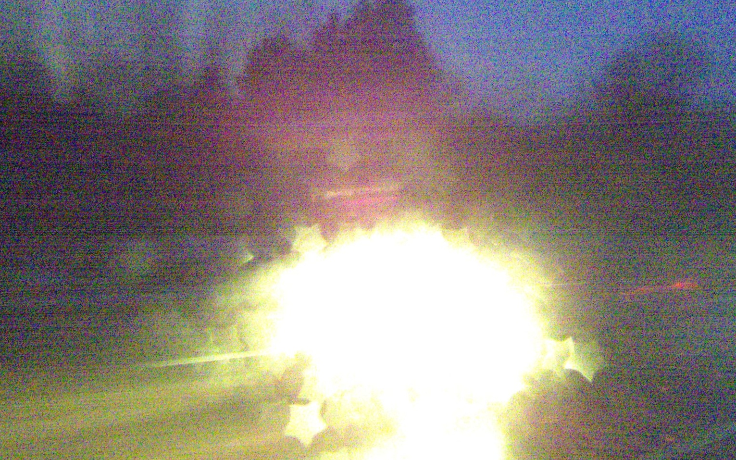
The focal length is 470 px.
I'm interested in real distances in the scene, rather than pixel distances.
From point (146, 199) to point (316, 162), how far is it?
7561 millimetres

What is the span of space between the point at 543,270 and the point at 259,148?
1495 centimetres

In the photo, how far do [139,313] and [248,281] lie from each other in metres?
3.36

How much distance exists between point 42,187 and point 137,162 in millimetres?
2527

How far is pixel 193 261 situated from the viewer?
12520mm

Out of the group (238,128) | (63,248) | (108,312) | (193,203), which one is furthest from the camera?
(238,128)

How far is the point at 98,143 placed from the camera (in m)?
14.0

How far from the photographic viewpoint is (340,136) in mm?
21032

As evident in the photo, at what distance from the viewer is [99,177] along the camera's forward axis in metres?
13.4

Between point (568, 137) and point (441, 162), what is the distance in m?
7.16

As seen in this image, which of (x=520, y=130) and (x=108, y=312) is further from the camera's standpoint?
(x=520, y=130)

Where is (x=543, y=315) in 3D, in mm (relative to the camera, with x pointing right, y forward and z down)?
(1786, 4764, 834)

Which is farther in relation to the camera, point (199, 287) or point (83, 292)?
point (199, 287)

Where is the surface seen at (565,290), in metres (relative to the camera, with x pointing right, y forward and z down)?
(2.07, 4.89, 0.61)

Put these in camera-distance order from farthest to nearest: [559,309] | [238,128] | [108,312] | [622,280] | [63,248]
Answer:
[238,128] > [63,248] > [108,312] > [622,280] > [559,309]

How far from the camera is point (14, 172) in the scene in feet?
42.3

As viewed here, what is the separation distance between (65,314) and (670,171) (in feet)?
102

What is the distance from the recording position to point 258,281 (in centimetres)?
1243

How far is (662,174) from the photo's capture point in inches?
1060

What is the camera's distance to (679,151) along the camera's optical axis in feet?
102

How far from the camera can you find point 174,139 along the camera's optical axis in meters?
15.9

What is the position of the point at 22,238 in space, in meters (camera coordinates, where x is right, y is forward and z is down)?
(-8.14, 11.41, 0.20)

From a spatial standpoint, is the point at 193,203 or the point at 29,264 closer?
the point at 29,264
